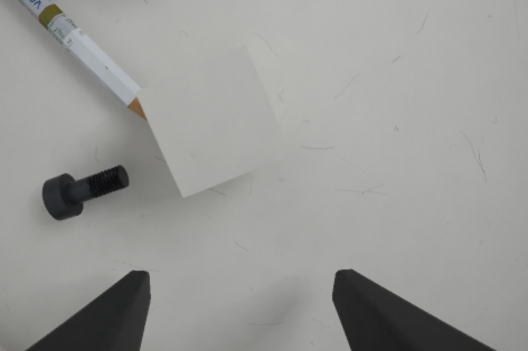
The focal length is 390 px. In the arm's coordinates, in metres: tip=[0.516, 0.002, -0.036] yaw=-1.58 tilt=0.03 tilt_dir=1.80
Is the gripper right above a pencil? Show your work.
Pencil: at (45, 11)
Where the gripper would land: (242, 263)
Error right in the picture ≈ -0.067 m
Error up in the picture ≈ 0.089 m
Picture right, in the arm's axes = (cos(yaw), sin(yaw)) = (cos(-1.58), sin(-1.58)) = (-0.009, -1.000)
Picture up, in the arm's axes = (-sin(yaw), cos(yaw)) = (1.000, -0.009)
Move = error right × picture right + error up × picture up = -0.067 × (-0.009, -1.000) + 0.089 × (1.000, -0.009) = (0.090, 0.066) m
Target = tip + move = (0.516, 0.002) + (0.090, 0.066) = (0.606, 0.068) m
Length of the move = √(0.090² + 0.066²) = 0.112 m
Lined up (within 0.02 m)? 0.112 ≥ 0.02, so no
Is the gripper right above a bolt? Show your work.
Bolt: at (71, 193)
Where the gripper would land: (242, 263)
Error right in the picture ≈ -0.058 m
Error up in the picture ≈ 0.028 m
Picture right, in the arm's axes = (cos(yaw), sin(yaw)) = (cos(-1.58), sin(-1.58)) = (-0.009, -1.000)
Picture up, in the arm's axes = (-sin(yaw), cos(yaw)) = (1.000, -0.009)
Move = error right × picture right + error up × picture up = -0.058 × (-0.009, -1.000) + 0.028 × (1.000, -0.009) = (0.029, 0.058) m
Target = tip + move = (0.516, 0.002) + (0.029, 0.058) = (0.545, 0.060) m
Length of the move = √(0.029² + 0.058²) = 0.065 m
Lined up (within 0.02 m)? 0.065 ≥ 0.02, so no
